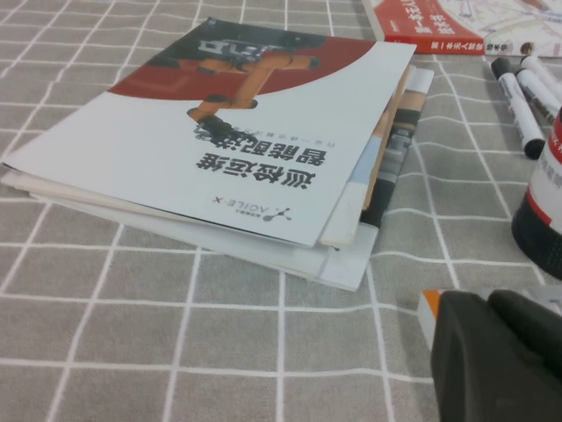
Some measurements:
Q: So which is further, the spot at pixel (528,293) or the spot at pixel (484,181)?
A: spot at pixel (484,181)
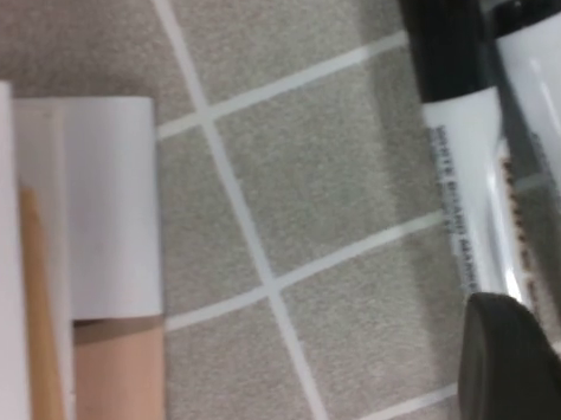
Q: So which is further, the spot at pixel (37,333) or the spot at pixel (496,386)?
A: spot at pixel (37,333)
